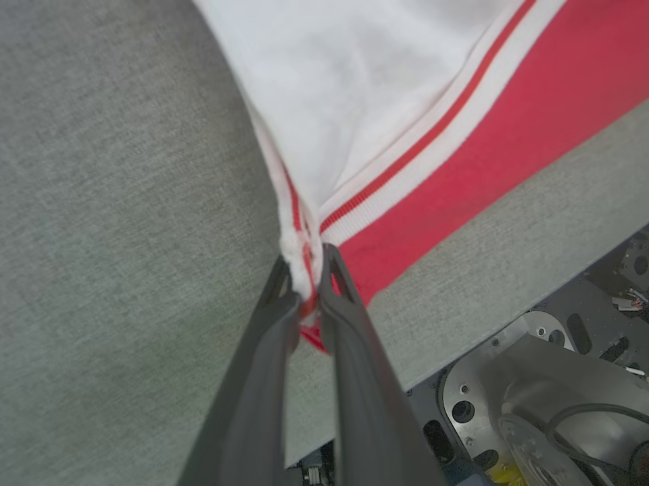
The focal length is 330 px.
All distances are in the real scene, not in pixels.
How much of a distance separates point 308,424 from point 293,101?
4.53 inches

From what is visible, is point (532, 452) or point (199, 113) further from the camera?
point (532, 452)

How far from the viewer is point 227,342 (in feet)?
0.356

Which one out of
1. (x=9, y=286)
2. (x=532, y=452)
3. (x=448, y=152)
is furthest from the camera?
(x=532, y=452)

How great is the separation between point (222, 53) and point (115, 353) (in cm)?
9.9

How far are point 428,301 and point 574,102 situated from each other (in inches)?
3.88

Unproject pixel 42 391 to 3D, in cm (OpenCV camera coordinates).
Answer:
(-8.7, 4.6, 9.4)

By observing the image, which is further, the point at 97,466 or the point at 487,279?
the point at 487,279

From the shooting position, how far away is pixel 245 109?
10.0cm

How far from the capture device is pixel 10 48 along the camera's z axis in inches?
3.08

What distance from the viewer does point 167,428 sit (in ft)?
0.353

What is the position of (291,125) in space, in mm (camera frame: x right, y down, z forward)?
(-11, -37, 102)

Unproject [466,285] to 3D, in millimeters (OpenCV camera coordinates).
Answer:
(55, 17, 132)

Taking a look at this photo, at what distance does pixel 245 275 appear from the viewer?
0.106 m

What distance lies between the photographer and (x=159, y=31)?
0.293ft

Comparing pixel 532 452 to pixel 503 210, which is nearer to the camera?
pixel 503 210

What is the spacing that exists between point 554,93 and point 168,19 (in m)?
0.140

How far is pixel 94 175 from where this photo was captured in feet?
0.293

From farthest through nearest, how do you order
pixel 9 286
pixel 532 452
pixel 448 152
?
pixel 532 452, pixel 448 152, pixel 9 286

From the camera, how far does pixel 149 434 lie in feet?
0.348

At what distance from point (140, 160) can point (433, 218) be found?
10.0 centimetres

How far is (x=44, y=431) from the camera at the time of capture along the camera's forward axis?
0.314 ft

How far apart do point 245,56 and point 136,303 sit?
0.083 metres
